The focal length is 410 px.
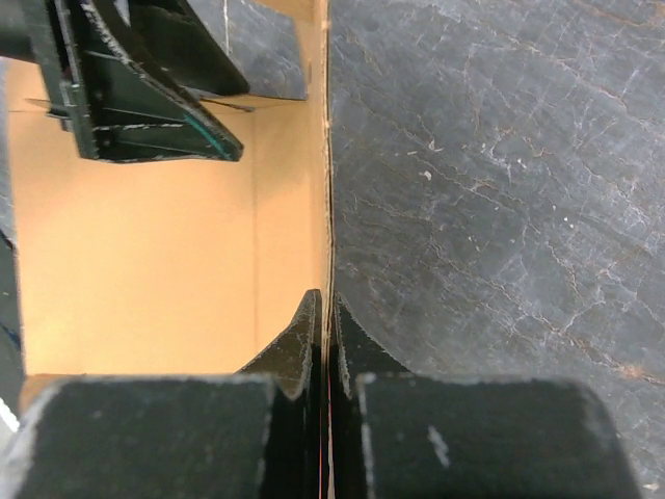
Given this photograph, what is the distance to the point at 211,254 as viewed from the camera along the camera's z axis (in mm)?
374

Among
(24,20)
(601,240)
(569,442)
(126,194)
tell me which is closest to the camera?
(569,442)

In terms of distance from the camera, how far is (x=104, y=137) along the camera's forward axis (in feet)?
0.716

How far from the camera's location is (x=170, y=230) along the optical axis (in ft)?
1.220

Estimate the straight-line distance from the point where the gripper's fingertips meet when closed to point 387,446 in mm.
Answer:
118

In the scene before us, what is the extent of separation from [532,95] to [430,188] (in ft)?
0.363

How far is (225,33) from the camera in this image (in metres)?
0.367

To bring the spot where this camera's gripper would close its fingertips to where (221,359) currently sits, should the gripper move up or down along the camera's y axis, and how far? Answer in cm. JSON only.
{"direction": "down", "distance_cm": 8.5}

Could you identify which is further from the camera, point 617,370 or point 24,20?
point 617,370

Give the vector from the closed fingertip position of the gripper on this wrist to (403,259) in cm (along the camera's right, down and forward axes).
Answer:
(6.5, -1.0, 20.3)

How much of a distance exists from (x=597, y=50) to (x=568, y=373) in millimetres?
263

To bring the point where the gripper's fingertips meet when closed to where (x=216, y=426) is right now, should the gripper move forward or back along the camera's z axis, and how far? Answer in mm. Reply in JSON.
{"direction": "back", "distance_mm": 118}

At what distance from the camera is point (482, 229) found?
341 mm

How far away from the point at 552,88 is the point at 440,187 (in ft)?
0.389

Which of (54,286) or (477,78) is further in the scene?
(54,286)

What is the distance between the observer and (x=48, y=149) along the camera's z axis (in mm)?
376

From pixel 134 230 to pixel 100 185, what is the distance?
0.169 ft

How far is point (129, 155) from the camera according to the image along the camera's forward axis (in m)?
0.230

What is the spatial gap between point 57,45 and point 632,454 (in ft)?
1.580

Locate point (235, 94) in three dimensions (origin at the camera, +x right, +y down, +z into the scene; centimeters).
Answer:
(-6.8, -11.2, 29.0)

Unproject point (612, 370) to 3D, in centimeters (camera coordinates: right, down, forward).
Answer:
(23.2, 9.9, 33.1)

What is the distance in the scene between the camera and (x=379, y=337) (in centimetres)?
35.9

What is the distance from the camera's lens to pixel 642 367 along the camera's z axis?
32.7cm

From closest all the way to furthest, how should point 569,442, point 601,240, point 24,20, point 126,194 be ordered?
point 569,442 → point 24,20 → point 601,240 → point 126,194

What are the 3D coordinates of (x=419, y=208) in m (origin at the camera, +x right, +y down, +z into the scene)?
(0.076, -0.036, 0.348)

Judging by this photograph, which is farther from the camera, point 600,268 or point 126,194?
point 126,194
